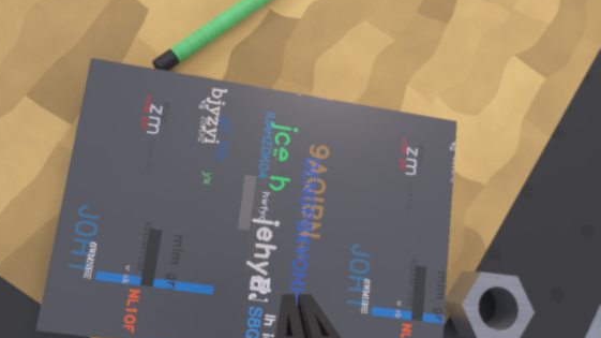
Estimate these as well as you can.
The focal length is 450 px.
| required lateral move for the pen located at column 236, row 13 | Left |
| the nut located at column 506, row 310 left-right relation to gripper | Right |
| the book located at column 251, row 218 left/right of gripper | Left |
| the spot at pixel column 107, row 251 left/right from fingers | 87 millimetres to the left |
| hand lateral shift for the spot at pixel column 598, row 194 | 216 millimetres to the right |
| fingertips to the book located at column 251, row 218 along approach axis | 95 millimetres |
